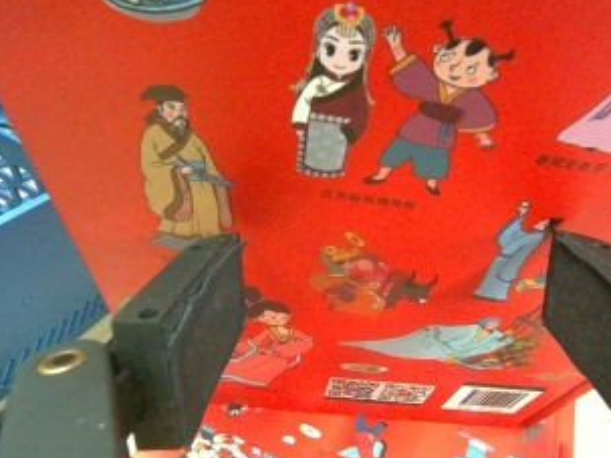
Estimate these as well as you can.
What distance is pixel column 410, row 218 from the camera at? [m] Around 0.101m.
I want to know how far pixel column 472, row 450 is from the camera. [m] Around 0.188m.
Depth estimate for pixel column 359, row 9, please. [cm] Around 6.7cm.
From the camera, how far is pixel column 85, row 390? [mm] Around 57mm.
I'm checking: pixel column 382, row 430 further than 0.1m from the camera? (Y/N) Y.
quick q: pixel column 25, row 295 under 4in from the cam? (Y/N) N.
